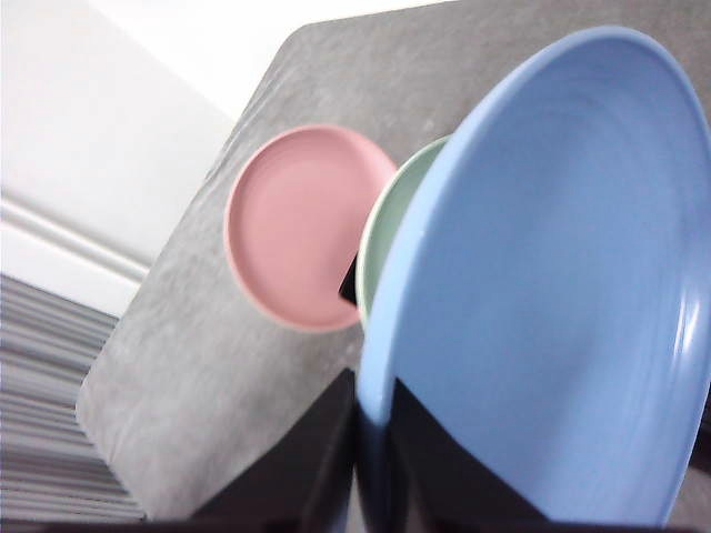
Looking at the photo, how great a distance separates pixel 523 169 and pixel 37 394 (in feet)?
5.527

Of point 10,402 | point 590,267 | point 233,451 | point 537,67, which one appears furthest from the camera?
point 10,402

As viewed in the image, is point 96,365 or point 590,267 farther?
point 96,365

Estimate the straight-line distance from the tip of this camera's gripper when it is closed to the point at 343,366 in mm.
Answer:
422

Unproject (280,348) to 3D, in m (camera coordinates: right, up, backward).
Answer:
(-0.101, -0.100, -0.603)

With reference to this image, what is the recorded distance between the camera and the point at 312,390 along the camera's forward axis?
54.7 centimetres

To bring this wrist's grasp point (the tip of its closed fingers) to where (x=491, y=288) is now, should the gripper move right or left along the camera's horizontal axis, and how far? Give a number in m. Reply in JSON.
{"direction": "right", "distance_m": 0.035}

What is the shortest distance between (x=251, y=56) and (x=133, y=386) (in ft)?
2.711

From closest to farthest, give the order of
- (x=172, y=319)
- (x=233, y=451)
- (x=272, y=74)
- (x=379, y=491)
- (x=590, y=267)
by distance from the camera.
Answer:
(x=379, y=491) → (x=590, y=267) → (x=233, y=451) → (x=172, y=319) → (x=272, y=74)

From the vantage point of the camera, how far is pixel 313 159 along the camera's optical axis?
0.481 m

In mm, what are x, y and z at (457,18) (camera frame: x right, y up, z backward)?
(124, 331, -675)

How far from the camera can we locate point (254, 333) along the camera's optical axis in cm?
64.1

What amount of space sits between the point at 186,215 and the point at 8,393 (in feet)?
3.148

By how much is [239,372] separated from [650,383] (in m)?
0.515

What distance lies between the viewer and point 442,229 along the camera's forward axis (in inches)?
4.87

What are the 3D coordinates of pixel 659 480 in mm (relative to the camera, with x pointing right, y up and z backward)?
(115, -84, -195)

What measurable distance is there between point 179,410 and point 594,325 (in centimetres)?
60.8

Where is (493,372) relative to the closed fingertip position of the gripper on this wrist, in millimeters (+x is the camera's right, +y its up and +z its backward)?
(37, -2, -25)

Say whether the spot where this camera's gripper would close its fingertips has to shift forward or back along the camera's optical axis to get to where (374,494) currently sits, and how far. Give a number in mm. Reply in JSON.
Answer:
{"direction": "back", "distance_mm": 24}

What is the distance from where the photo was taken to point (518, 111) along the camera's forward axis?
5.10 inches

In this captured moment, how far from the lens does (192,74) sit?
1.453 meters

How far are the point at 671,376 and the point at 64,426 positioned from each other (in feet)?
5.692

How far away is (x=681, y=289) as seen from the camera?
0.655ft

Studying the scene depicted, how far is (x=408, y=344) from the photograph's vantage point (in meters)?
0.122

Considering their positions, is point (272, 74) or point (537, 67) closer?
point (537, 67)

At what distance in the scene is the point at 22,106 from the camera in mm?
1230

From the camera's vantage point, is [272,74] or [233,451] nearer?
[233,451]
